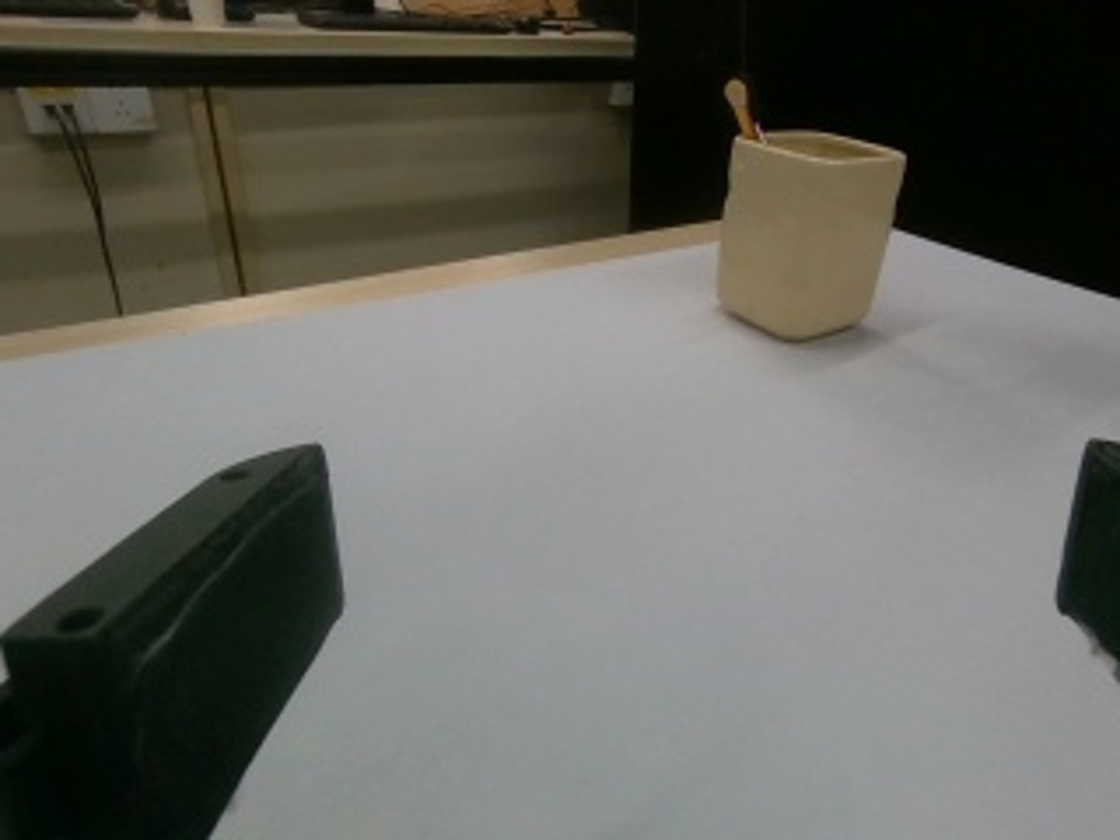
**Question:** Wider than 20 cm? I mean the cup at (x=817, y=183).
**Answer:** Nope.

